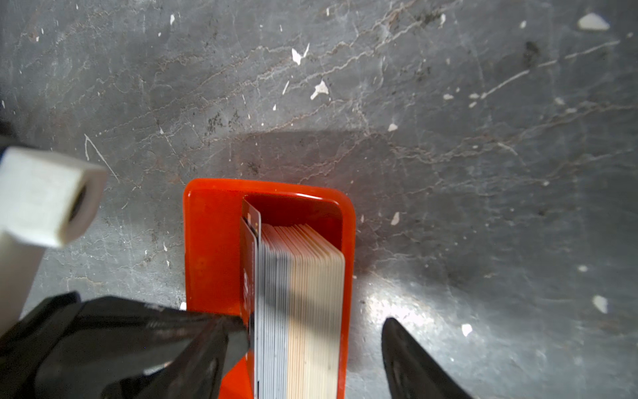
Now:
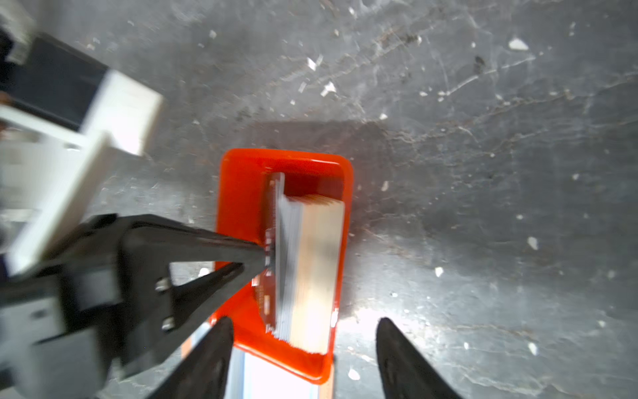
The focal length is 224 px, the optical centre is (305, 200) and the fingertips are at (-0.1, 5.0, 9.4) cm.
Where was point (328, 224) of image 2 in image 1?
[324, 284]
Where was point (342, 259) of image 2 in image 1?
[346, 323]
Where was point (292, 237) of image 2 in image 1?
[278, 303]
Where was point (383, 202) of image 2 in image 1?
[393, 239]
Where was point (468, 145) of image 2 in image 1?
[511, 169]
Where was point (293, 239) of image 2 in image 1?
[279, 305]
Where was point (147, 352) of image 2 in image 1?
out of view
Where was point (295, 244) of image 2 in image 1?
[283, 312]
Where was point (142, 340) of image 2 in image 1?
out of view
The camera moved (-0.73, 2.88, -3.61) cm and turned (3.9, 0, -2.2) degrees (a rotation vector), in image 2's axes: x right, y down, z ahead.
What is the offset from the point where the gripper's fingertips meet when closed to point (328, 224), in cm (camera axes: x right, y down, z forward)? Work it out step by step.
Match in image 1: (324, 284)
Lens distortion: small
Without the rotation = (324, 284) rotated by (-3.9, 0, 2.2) degrees = (321, 303)
Disparity in y = 303 − 224 = 79 px
Pixels from centre = 303 − 200 = 103 px
Depth = (focal length × move down − pixels from centre × move ahead) ÷ disparity = (224 × 2.88 − 103 × (-3.61)) ÷ 79 = (645.12 − (-371.83)) ÷ 79 = 1016.95 ÷ 79 = 12.9 cm
Right of the camera = (x − centre x) × depth ÷ focal length = (328 − 305) × 12.9 ÷ 224 = 1.3 cm
Down from the camera = (y − centre y) × depth ÷ focal length = (224 − 200) × 12.9 ÷ 224 = 1.4 cm
Offset = (right, down, depth) − fingertips = (1.3, 1.4, 12.9) − (-0.1, 5.0, 9.4) = (1.4, -3.6, 3.5) cm
Would closing now pinch that exact spot? no
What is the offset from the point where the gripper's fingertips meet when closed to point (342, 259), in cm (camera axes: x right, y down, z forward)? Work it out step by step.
Match in image 1: (346, 323)
Lens distortion: small
Without the rotation = (346, 323) rotated by (-3.9, 0, 2.2) degrees = (342, 345)
Disparity in y = 345 − 259 = 86 px
Pixels from centre = 345 − 200 = 145 px
Depth = (focal length × move down − pixels from centre × move ahead) ÷ disparity = (224 × 2.88 − 145 × (-3.61)) ÷ 86 = (645.12 − (-523.45)) ÷ 86 = 1168.57 ÷ 86 = 13.6 cm
Right of the camera ≈ 2.2 cm
Down from the camera ≈ 3.4 cm
Offset = (right, down, depth) − fingertips = (2.2, 3.4, 13.6) − (-0.1, 5.0, 9.4) = (2.3, -1.6, 4.2) cm
Would closing now pinch that exact spot? no
